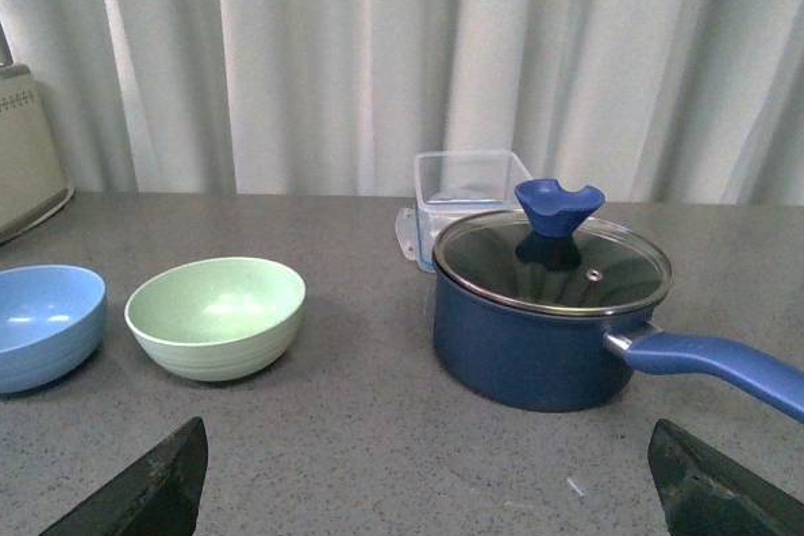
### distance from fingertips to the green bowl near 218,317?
roughly 15.5 in

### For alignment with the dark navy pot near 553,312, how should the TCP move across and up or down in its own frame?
right: 4.0 in and down: 3.7 in

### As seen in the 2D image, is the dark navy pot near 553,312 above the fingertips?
yes

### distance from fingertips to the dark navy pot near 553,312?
roughly 9.8 in

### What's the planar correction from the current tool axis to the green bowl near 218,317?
left: 5.7 in and down: 6.7 in

